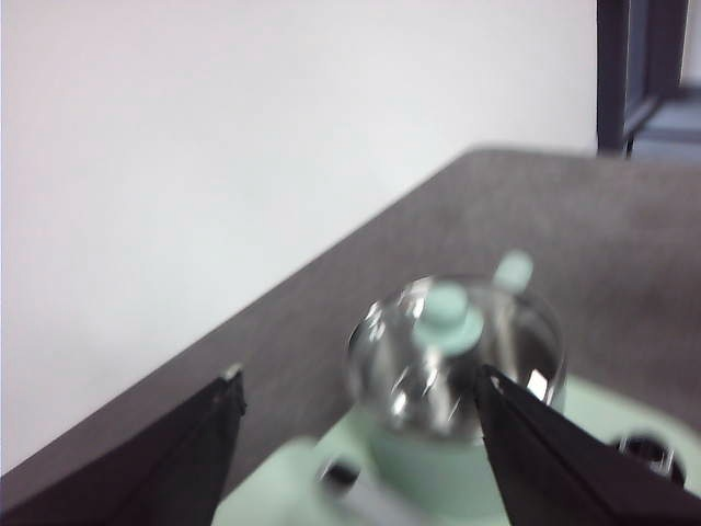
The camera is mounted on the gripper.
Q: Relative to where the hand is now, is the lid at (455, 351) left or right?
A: right
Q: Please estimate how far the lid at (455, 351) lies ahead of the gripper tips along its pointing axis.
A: 8.0 inches
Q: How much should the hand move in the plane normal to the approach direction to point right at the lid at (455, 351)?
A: right 2.6 inches / down 4.4 inches
